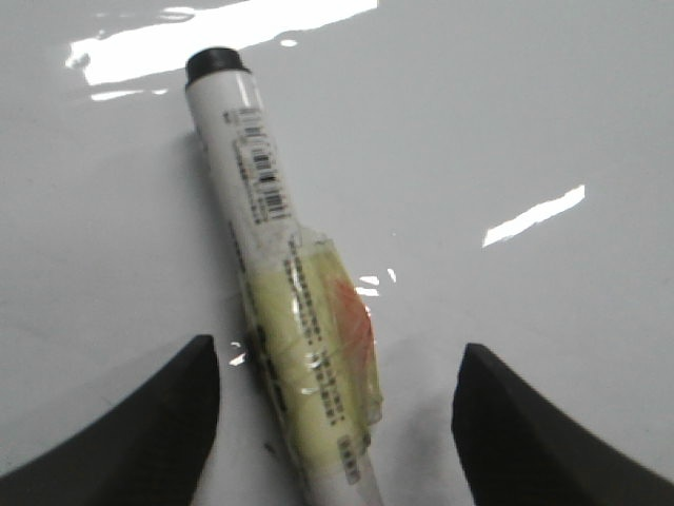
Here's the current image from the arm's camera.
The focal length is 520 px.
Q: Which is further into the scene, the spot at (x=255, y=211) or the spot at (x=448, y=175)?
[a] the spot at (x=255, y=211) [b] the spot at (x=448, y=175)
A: [b] the spot at (x=448, y=175)
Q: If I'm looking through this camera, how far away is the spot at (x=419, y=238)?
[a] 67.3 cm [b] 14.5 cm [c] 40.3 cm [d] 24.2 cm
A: [b] 14.5 cm
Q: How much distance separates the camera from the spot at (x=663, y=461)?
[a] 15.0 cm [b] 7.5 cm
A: [a] 15.0 cm
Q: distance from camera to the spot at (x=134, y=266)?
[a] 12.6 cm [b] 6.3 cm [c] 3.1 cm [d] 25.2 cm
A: [a] 12.6 cm
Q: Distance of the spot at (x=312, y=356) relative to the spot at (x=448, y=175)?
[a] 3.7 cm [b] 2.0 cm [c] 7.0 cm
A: [c] 7.0 cm
